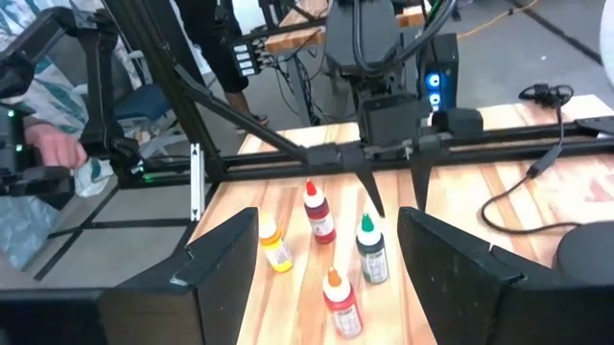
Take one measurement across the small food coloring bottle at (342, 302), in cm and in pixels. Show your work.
Real size ≈ 3.1 cm
Edges: (328, 307), (355, 298)
Size in pixels = √((355 - 328)² + (307 - 298)²) = 28 px
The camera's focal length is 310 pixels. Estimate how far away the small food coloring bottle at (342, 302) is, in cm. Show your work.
Depth = focal length · real size / size in pixels = 310 · 3.1 / 28 = 34.3 cm
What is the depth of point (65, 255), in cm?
195.2
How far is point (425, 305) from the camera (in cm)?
8.8
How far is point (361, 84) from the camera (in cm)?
31.4
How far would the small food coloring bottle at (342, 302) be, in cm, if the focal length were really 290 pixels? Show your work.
Depth = focal length · real size / size in pixels = 290 · 3.1 / 28 = 32.1 cm
